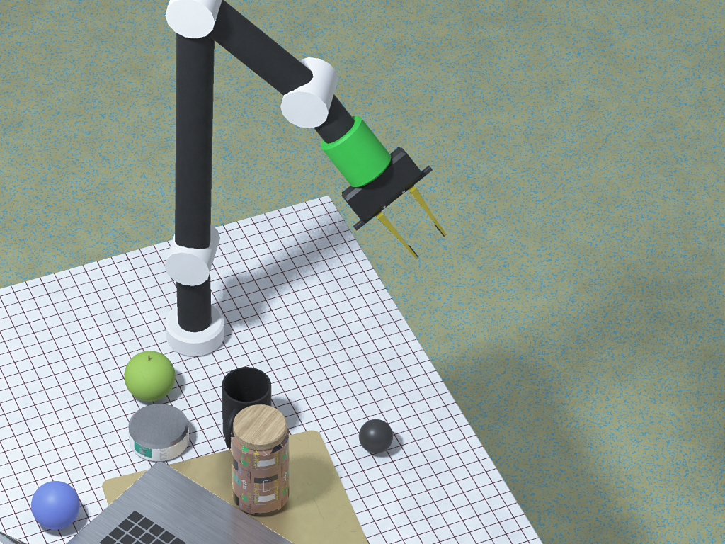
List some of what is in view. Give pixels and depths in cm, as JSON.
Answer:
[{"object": "ball", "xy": [55, 505], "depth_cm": 387.1}, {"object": "jar", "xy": [260, 460], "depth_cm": 385.2}]

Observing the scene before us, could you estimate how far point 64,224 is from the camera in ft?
17.95

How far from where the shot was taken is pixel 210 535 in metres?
3.90

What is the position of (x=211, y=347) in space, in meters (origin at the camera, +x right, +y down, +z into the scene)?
(-0.219, 0.109, 4.146)

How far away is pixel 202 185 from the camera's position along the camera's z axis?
3.93m

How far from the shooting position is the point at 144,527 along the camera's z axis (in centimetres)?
390.4

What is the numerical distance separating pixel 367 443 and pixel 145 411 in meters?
0.32

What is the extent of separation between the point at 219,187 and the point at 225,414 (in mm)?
1599

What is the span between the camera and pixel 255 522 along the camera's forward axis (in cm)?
391.6

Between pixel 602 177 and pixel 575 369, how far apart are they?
521mm

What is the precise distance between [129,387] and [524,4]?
214.6 centimetres

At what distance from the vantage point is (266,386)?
400.9 centimetres

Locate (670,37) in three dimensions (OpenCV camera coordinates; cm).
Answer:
(63.7, -48.5, 590.0)

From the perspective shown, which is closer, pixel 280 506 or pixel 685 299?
pixel 280 506

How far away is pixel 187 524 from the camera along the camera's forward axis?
3.91 m

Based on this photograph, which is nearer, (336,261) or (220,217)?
(336,261)

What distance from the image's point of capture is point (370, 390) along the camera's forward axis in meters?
4.11
